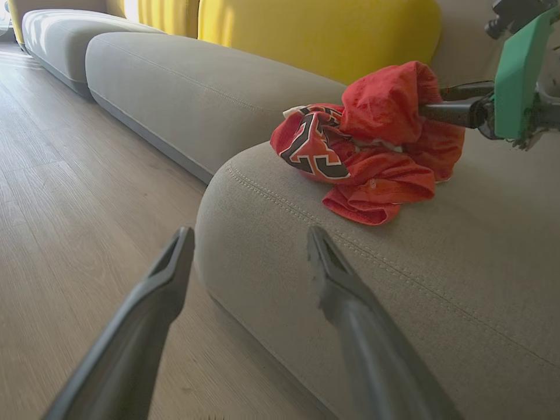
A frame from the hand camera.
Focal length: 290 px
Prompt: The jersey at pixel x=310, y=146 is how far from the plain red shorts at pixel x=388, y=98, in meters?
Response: 0.099 meters.

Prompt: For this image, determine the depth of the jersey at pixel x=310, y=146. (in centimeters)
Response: 32.3 centimeters.

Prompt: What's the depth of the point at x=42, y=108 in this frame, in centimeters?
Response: 128.7 centimeters.

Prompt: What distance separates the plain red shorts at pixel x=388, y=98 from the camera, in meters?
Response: 0.315 meters.

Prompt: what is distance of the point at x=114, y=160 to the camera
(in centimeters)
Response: 101.3 centimeters.

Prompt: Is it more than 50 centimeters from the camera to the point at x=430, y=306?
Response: No.

